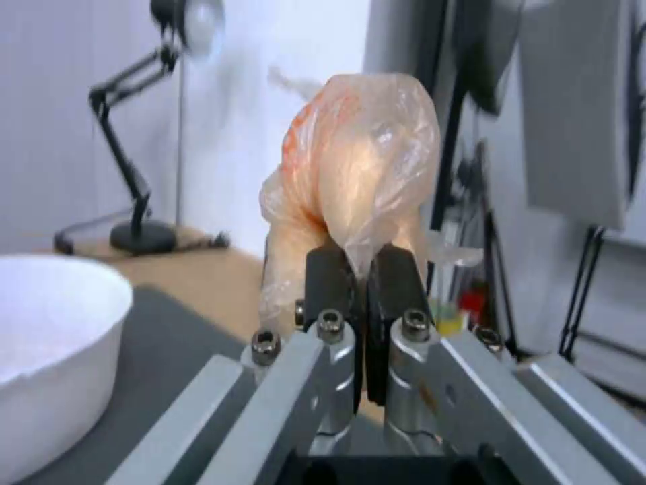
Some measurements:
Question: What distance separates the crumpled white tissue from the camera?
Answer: No crumpled white tissue in view, so I can't say.

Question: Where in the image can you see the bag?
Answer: <357, 182>

